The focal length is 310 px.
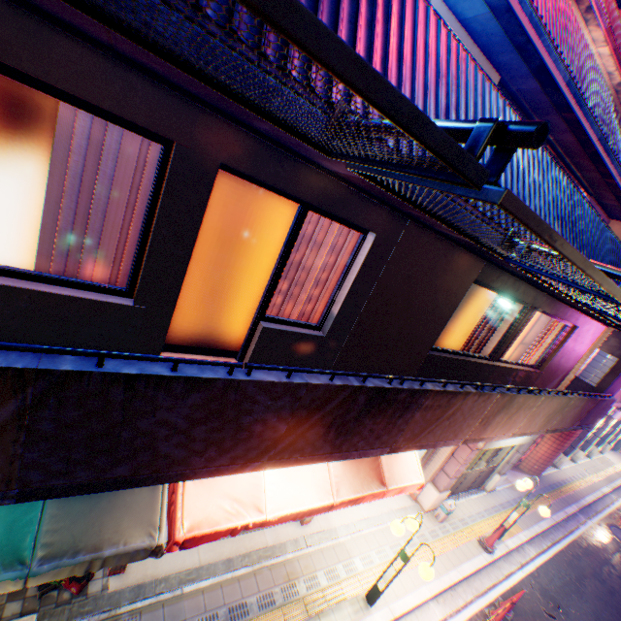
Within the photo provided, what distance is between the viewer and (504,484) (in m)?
12.9

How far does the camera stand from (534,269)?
3.18m

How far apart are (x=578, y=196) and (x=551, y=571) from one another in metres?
11.8

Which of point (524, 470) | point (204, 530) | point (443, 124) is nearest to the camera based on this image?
point (443, 124)

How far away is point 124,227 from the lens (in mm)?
3148

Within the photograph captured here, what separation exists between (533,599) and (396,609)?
507cm

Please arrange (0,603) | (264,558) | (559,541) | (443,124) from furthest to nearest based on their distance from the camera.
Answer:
(559,541) > (264,558) > (0,603) > (443,124)

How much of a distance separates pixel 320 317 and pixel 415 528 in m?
4.95

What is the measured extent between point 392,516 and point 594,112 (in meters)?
10.8

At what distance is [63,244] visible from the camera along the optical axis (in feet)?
9.75

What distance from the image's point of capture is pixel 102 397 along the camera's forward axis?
2.11 metres

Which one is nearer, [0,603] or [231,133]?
[231,133]

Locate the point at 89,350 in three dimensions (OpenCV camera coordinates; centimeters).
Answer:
(-141, 26, 198)

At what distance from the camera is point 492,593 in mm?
8344

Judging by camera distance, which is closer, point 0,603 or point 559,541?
point 0,603

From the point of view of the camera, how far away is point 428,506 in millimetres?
9523

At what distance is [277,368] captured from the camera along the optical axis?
9.07 feet

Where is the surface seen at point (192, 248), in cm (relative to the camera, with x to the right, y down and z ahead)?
(-122, -64, 321)

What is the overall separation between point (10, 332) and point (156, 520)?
266cm

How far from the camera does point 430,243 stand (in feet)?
15.4

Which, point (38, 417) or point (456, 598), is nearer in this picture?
point (38, 417)

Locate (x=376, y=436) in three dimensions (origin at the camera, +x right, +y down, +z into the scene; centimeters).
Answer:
(87, 165, 408)

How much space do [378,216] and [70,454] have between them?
3.90m
